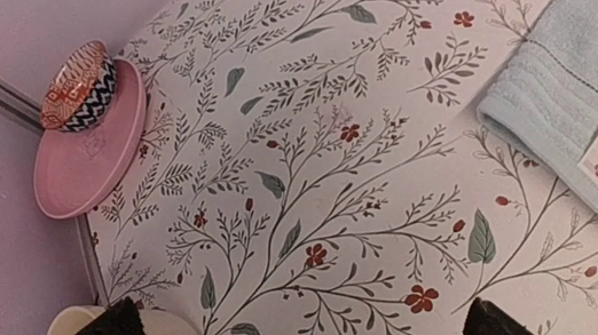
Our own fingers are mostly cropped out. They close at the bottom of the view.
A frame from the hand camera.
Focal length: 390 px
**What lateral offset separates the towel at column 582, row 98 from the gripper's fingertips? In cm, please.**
Right 18.5 centimeters

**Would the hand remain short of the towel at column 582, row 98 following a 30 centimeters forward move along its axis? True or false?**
False

